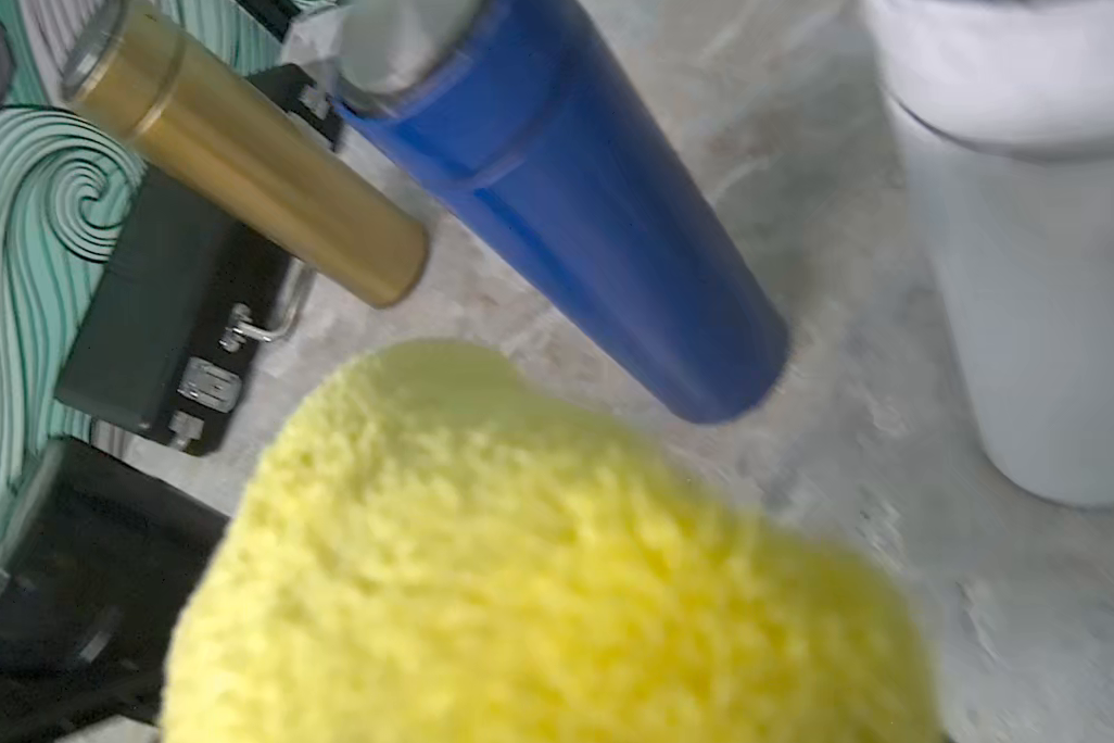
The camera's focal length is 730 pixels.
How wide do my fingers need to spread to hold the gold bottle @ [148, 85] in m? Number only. 0.060
